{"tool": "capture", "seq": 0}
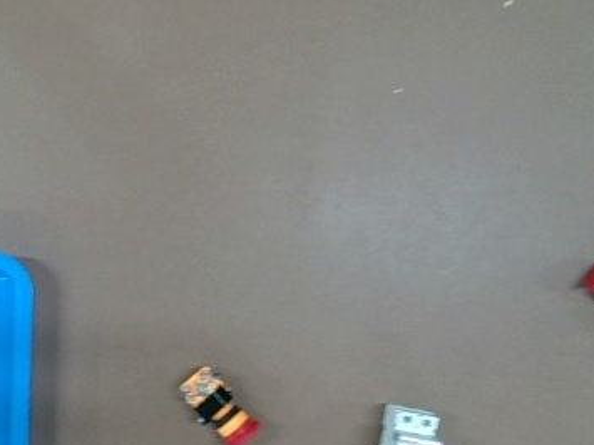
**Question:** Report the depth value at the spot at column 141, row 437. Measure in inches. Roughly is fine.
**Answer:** 23

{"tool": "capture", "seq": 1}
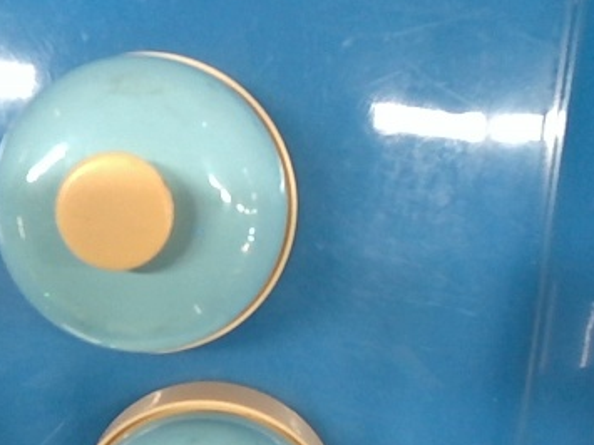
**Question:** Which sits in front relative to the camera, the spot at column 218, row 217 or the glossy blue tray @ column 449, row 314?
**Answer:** spot at column 218, row 217

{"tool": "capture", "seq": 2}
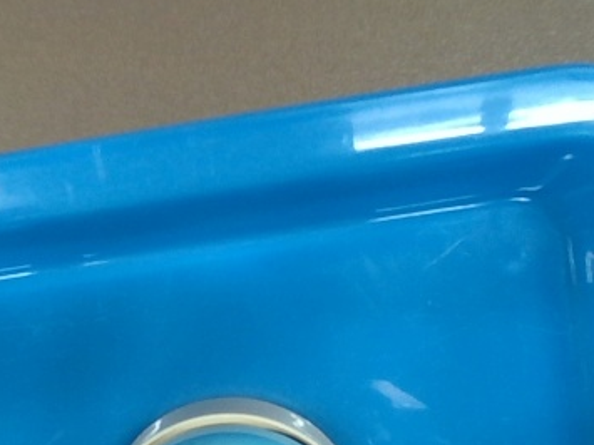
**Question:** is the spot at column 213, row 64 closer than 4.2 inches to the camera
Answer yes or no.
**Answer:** no

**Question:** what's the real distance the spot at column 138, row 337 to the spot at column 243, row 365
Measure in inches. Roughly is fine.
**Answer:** 1

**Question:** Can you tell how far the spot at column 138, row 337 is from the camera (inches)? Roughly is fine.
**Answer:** 6

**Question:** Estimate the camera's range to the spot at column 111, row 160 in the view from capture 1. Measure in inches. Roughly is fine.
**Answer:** 4

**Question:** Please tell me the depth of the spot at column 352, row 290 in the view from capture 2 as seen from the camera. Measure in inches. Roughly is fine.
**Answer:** 6

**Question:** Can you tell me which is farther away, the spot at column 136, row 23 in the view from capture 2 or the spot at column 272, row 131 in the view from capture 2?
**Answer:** spot at column 136, row 23 in the view from capture 2

